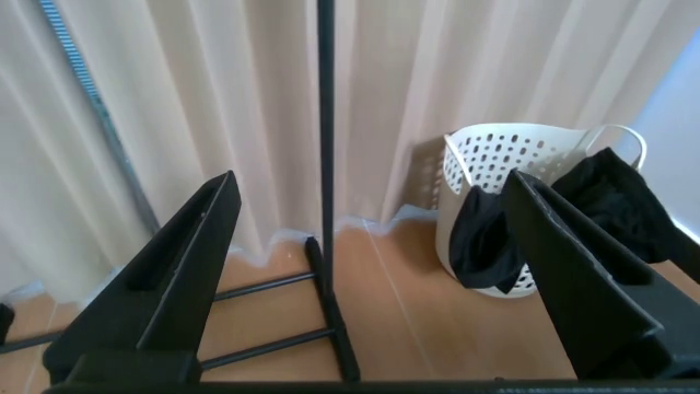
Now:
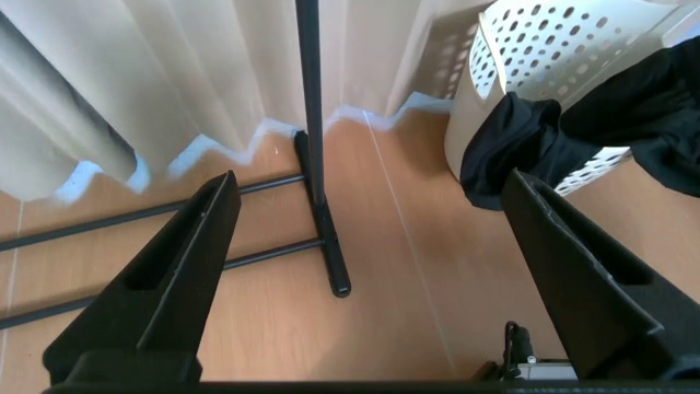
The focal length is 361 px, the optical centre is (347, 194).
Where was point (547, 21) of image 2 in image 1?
[500, 145]
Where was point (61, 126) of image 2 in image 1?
[119, 226]
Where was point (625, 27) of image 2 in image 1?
[557, 147]
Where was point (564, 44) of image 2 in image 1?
[518, 161]
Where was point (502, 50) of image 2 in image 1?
[471, 168]
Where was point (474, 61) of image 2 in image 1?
[447, 173]
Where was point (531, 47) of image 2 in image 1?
[493, 165]
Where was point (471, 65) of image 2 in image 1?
[446, 177]
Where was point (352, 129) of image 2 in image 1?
[354, 235]
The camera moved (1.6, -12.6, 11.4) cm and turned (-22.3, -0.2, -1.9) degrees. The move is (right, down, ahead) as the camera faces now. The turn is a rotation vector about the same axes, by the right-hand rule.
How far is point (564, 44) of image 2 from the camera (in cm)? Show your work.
In image 1: (518, 161)
Lens distortion: small
Without the rotation = (518, 161) rotated by (22.3, 0.2, 1.9) degrees = (544, 13)
Shift in y = 13 − 44 = -31 px
Pixels from centre = 13 − 194 = -181 px
Depth = (focal length × move down − pixels from centre × move ahead) / shift = (361 × (-12.6) − (-181) × 11.4) / (-31) = (-4548.6 − (-2063.4)) / (-31) = -2485.2 / (-31) = 80.2 cm
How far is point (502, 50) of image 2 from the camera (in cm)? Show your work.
In image 1: (471, 168)
Lens distortion: small
Without the rotation = (471, 168) rotated by (22.3, 0.2, 1.9) degrees = (490, 19)
Shift in y = 19 − 50 = -31 px
Pixels from centre = 19 − 194 = -175 px
Depth = (focal length × move down − pixels from centre × move ahead) / shift = (361 × (-12.6) − (-175) × 11.4) / (-31) = (-4548.6 − (-1995)) / (-31) = -2553.6 / (-31) = 82.4 cm
